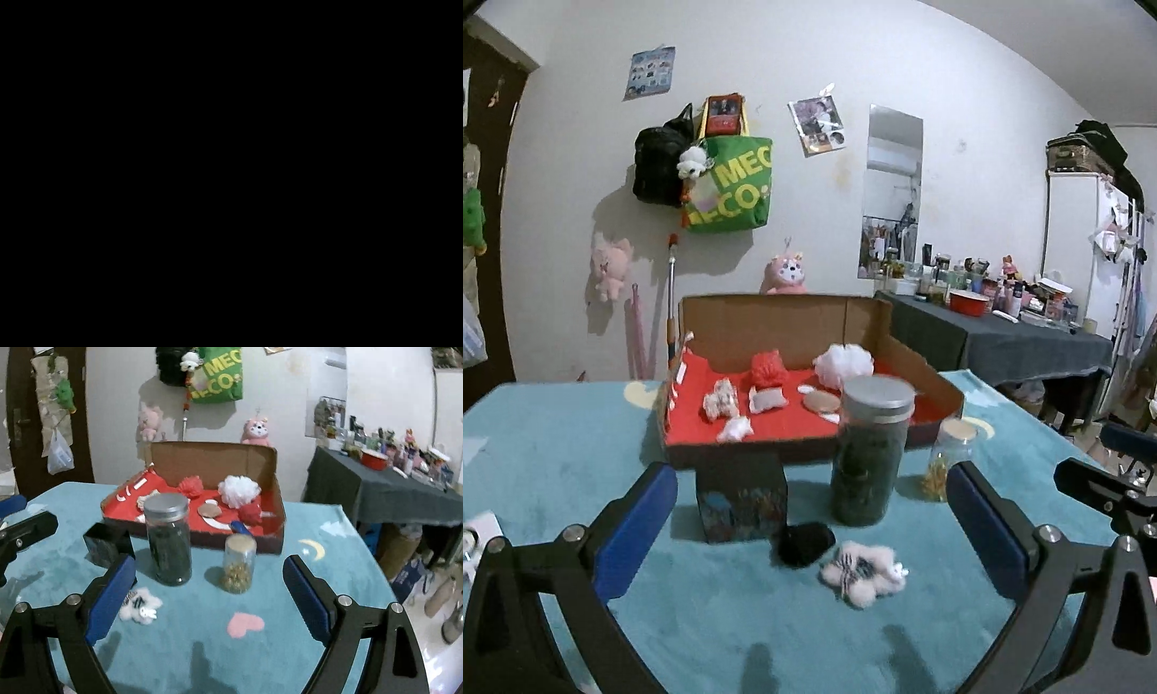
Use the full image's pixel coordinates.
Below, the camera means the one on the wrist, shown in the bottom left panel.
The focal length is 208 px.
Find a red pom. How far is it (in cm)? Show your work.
Position in the image: (189, 487)
Opposite edges: (181, 480), (202, 492)
Span in the image = sqrt((202 - 181)^2 + (492 - 480)^2) = 24 px
Physical span: about 6.2 cm
Depth = focal length * physical span / span in the image = 208 * 6.2 / 24 = 53.7 cm
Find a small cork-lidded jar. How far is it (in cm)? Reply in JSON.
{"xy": [239, 563], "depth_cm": 24.9}
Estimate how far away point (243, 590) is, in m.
0.270
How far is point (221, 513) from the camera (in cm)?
47.3
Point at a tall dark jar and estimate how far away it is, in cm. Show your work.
Position in the image: (168, 537)
Opposite edges: (148, 541), (190, 538)
Span in the image = sqrt((190 - 148)^2 + (541 - 538)^2) = 42 px
Physical span: about 5.4 cm
Depth = focal length * physical span / span in the image = 208 * 5.4 / 42 = 26.7 cm
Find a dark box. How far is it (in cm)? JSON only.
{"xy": [108, 545], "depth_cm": 27.5}
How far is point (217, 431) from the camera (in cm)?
136.0
